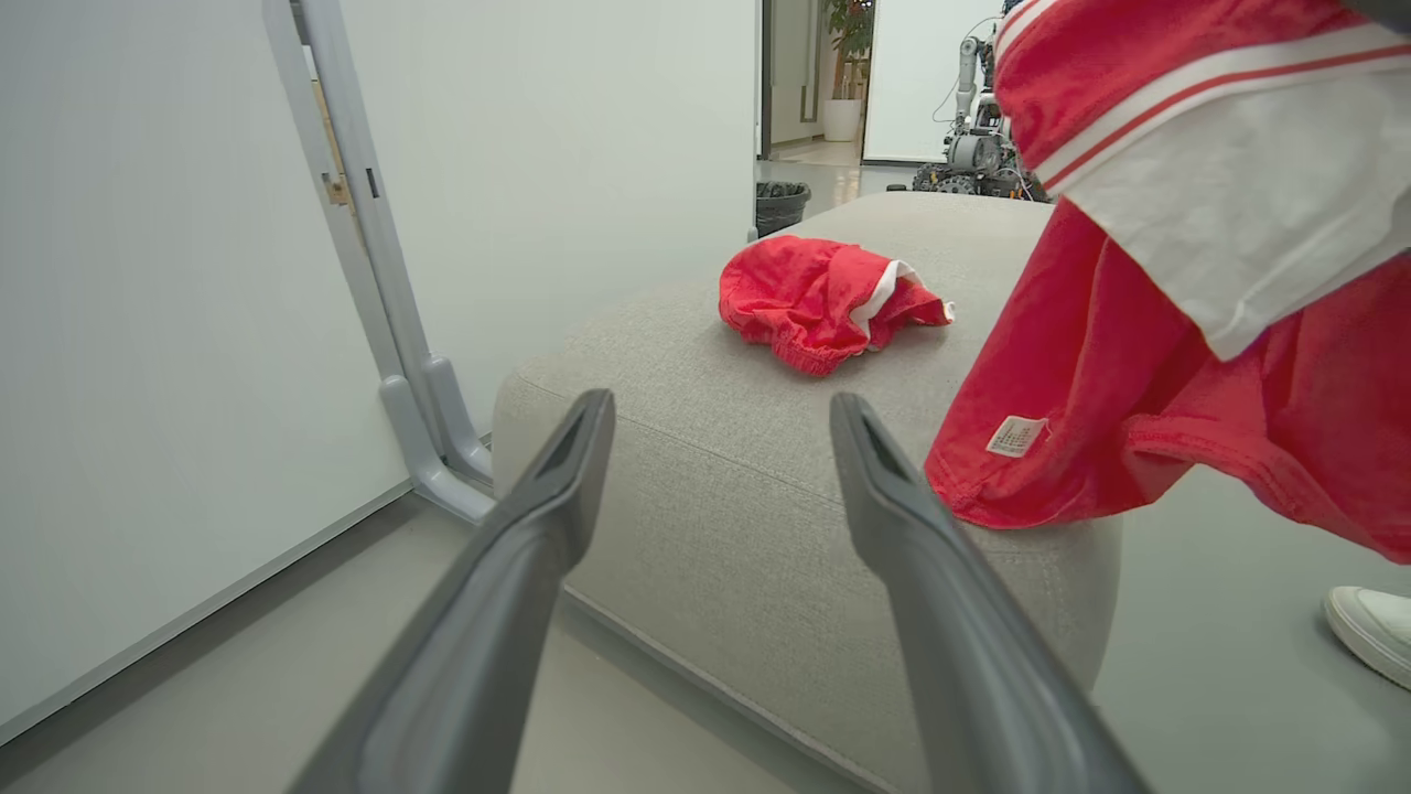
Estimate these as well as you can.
- The length of the fabric located at (820, 299) is what, in m? Leave out the unit.
= 0.170
